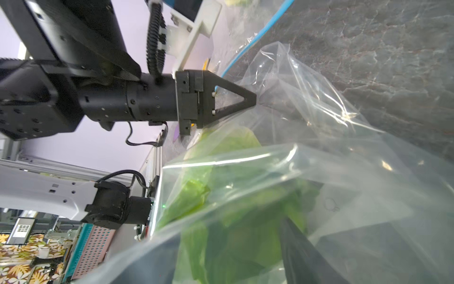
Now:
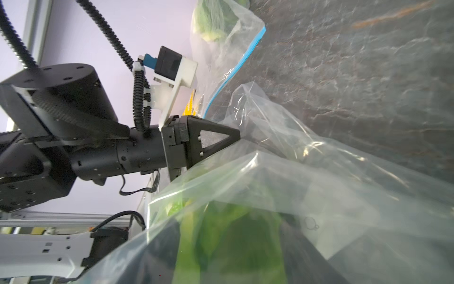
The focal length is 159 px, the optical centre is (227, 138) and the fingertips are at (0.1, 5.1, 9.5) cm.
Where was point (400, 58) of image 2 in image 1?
out of view
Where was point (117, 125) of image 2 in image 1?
[128, 58]
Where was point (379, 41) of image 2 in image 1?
[439, 8]
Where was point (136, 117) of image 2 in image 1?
[149, 59]
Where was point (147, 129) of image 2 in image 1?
[160, 75]
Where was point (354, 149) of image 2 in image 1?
[385, 127]
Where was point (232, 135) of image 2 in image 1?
[248, 98]
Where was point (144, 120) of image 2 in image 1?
[157, 64]
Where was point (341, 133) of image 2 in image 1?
[372, 108]
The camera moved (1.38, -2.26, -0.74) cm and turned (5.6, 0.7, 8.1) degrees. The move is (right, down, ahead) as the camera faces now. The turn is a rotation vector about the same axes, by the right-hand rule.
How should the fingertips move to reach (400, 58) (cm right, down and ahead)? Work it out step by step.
Match in image 1: out of view, so can't triangulate
Depth by eye: about 12.6 cm
Right of the camera: about 13.8 cm
Down from the camera: about -5.9 cm
From the fingertips = (right, down, depth) - fingertips = (13.8, -5.9, 12.6) - (0.1, 5.1, 9.5) = (13.7, -11.0, 3.1) cm
If I closed now, would that point be between the fingertips? no
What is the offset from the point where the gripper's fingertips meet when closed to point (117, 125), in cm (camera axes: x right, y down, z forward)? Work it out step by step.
Match in image 1: (128, 58)
Lens distortion: small, but non-square pixels can throw off triangulation
Depth by eye: about 17.2 cm
Right of the camera = (x - centre x) * depth / focal length = (117 - 227) * 17.2 / 159 = -11.9 cm
Down from the camera = (y - centre y) * depth / focal length = (125 - 138) * 17.2 / 159 = -1.4 cm
From the fingertips = (right, down, depth) - fingertips = (-11.9, -1.4, 17.2) - (0.1, 5.1, 9.5) = (-12.0, -6.5, 7.7) cm
If I closed now, would that point be between the fingertips? no
